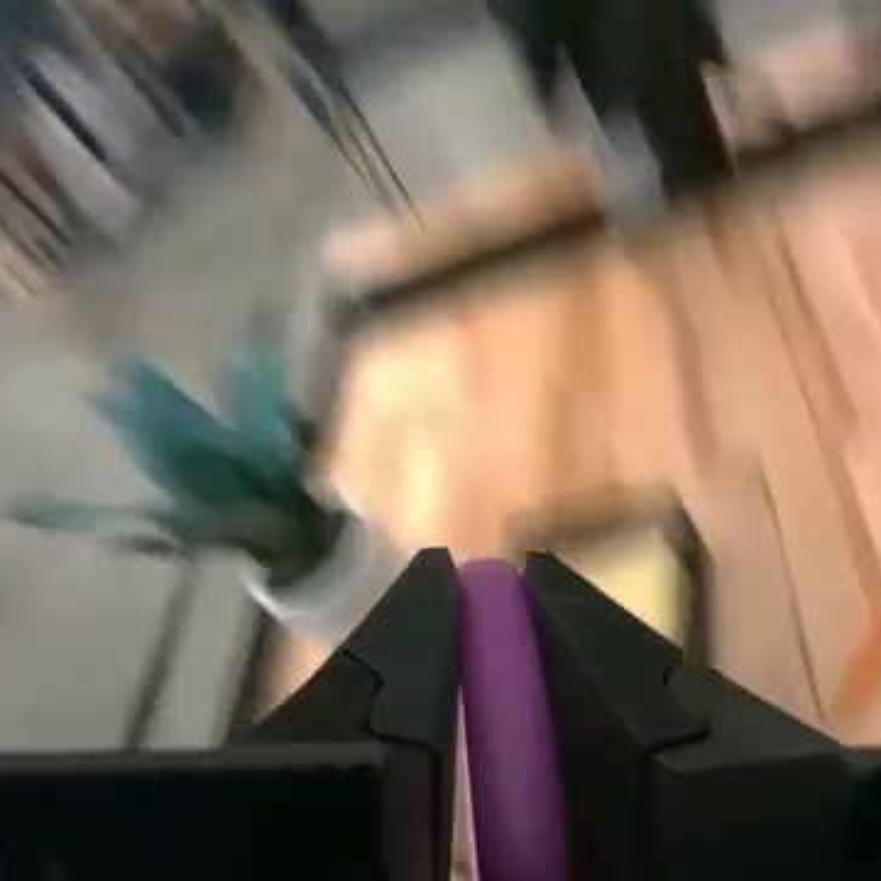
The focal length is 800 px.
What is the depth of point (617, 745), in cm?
6.8
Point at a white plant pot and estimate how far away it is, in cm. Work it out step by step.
Pixel: (324, 603)
Endpoints: (280, 619), (366, 519)
Apparent size = sqrt((366 - 280)**2 + (619 - 519)**2) = 132 px
Actual size ~ 8.3 cm
Distance from the camera = focal length * actual size / apparent size = 800 * 8.3 / 132 = 50.3 cm
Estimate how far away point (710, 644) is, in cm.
41.6
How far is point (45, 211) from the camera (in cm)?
405.8
